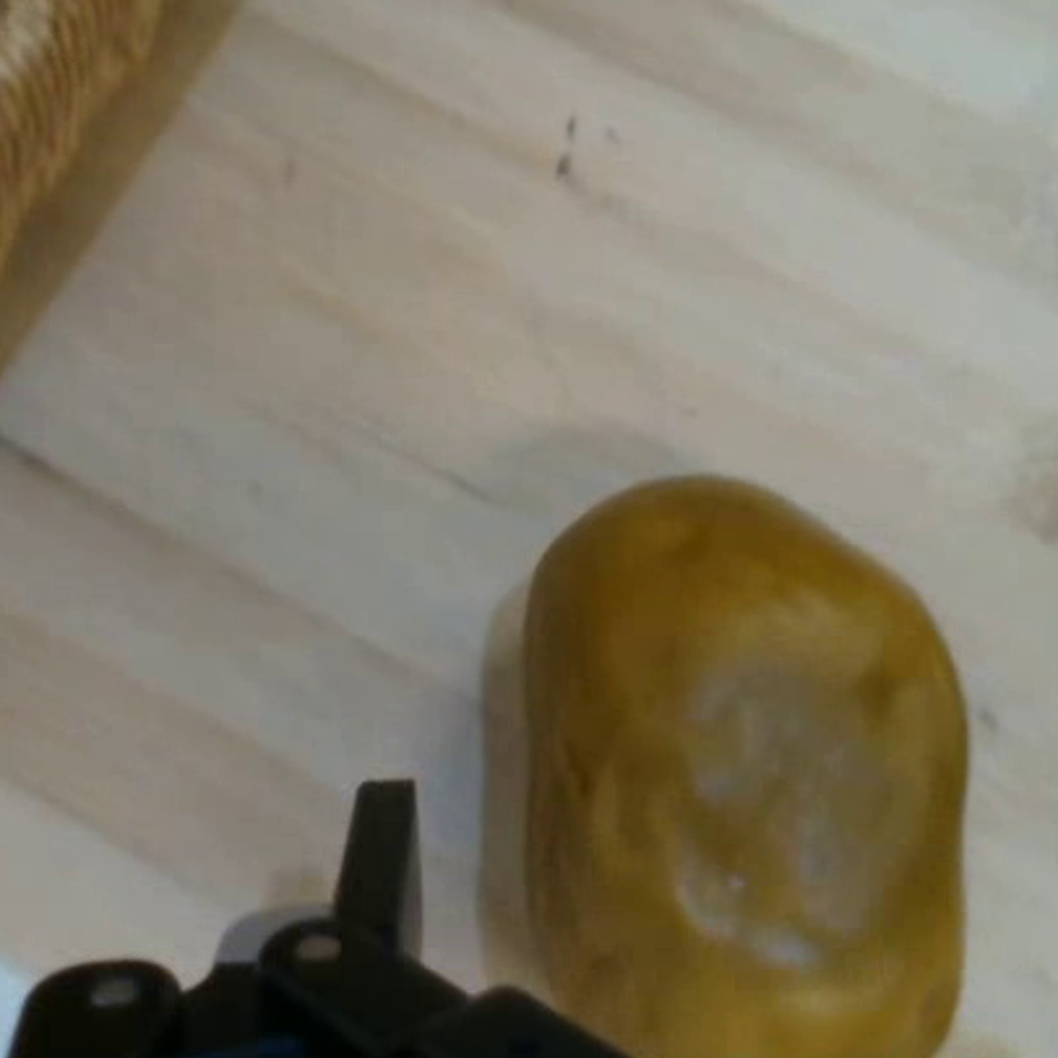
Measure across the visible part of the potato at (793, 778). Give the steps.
Real size ≈ 5.9 cm
Edges: (526, 782), (969, 776)
Apparent size = √((969 − 526)² + (782 − 776)²) = 443 px
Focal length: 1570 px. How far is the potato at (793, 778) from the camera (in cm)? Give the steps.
Depth = focal length × real size ÷ apparent size = 1570 × 5.9 ÷ 443 = 20.9 cm
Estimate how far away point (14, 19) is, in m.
0.206
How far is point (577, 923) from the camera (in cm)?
20.9
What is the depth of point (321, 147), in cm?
28.6
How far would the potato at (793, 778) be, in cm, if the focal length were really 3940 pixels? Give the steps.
Depth = focal length × real size ÷ apparent size = 3940 × 5.9 ÷ 443 = 52.5 cm
